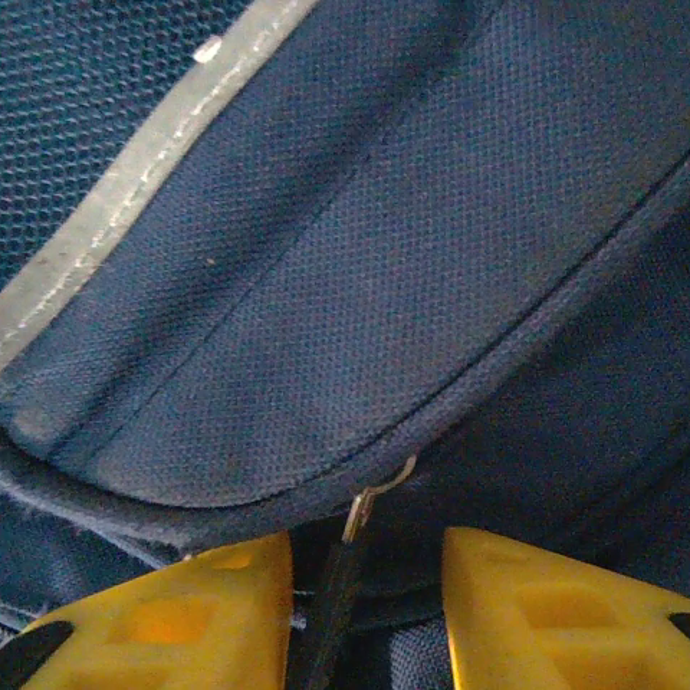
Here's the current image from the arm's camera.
Measured sideways from the fingers, the position of the grey trim strip at (114, 201) is 3.6 centimeters left.
The grey trim strip at (114, 201) appears at a camera distance of 7.8 centimeters.
The tool-frame vertical offset from the gripper line to the grey trim strip at (114, 201) comes out to 5.7 centimeters up.
